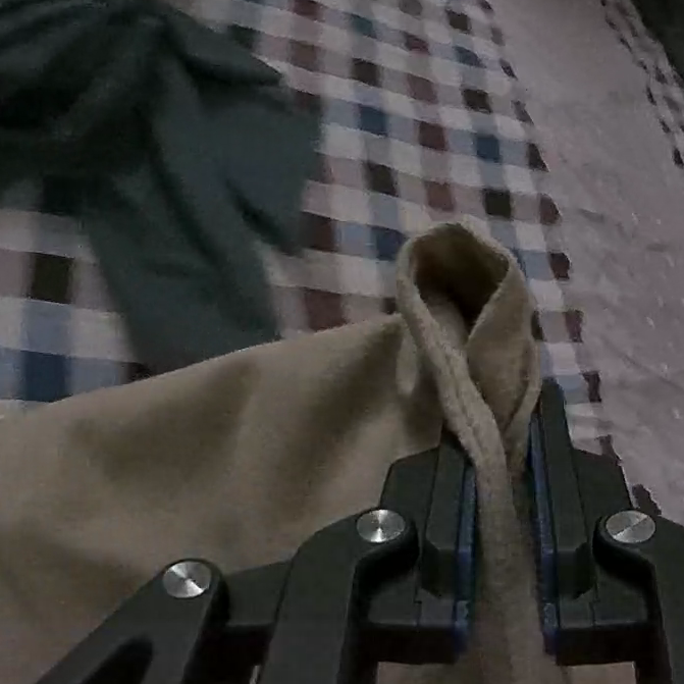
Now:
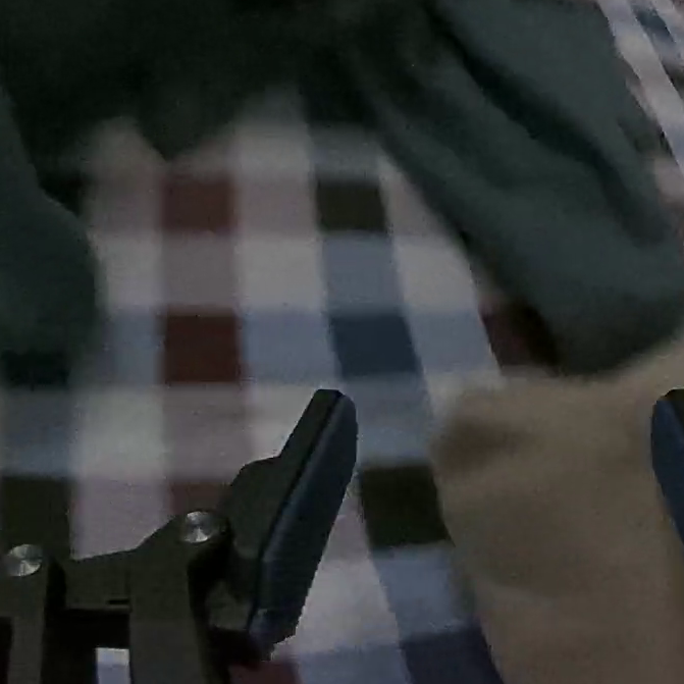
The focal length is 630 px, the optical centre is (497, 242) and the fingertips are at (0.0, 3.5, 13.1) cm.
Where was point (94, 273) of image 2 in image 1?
out of view
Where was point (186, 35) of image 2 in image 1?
out of view
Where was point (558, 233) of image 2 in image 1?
[176, 315]
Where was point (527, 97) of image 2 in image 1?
[183, 205]
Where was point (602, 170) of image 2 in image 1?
[221, 265]
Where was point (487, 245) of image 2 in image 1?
[132, 315]
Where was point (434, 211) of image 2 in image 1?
[107, 285]
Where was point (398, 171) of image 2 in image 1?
[90, 253]
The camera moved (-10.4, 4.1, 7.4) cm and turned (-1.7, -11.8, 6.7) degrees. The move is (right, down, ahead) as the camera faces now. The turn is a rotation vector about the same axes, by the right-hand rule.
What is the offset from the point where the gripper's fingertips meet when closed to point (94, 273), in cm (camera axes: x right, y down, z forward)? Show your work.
Same point in image 1: out of view, so can't triangulate
Estimated depth ≈ 14.2 cm
Right of the camera ≈ -10.7 cm
Down from the camera ≈ 0.8 cm
From the fingertips = (right, down, depth) - fingertips = (-10.7, 0.8, 14.2) - (0.0, 3.5, 13.1) = (-10.7, -2.7, 1.1) cm
Would closing now pinch that exact spot? no
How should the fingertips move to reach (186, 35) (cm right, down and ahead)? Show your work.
Same point in image 1: out of view, so can't triangulate
Estimated depth ≈ 18.8 cm
Right of the camera ≈ -10.7 cm
Down from the camera ≈ -7.1 cm
From the fingertips = (right, down, depth) - fingertips = (-10.7, -7.1, 18.8) - (0.0, 3.5, 13.1) = (-10.7, -10.6, 5.7) cm
Would closing now pinch that exact spot? no
